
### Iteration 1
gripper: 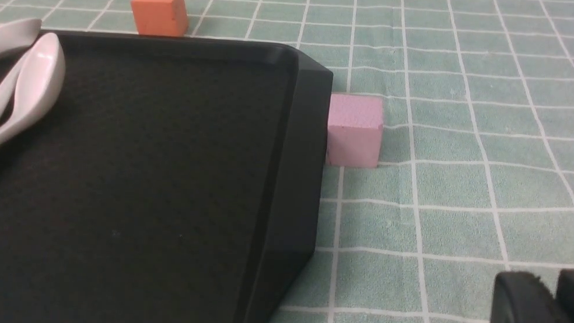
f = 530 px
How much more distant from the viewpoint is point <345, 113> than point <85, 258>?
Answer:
Approx. 5.9 cm
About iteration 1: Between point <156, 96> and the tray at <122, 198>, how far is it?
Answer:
Approx. 11.8 cm
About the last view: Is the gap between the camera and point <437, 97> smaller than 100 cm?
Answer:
Yes

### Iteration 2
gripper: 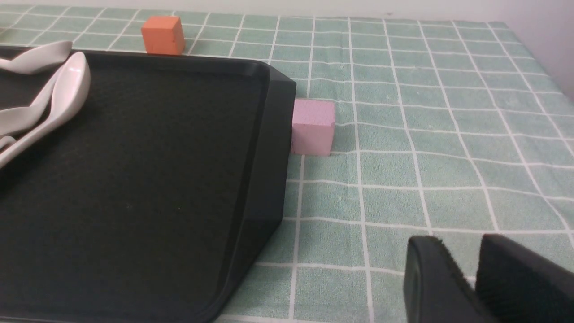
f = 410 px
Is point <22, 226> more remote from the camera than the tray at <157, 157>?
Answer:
No
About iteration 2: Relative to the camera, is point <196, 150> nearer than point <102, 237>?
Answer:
No
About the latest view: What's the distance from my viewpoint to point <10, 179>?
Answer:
Approx. 33.0 cm
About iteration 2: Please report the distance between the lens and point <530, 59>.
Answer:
Approx. 52.6 cm
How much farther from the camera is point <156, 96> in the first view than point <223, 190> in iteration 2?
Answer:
10.6 cm
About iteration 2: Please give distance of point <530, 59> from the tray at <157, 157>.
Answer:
Approx. 47.8 cm
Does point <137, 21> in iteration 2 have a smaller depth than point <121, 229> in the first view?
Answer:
No
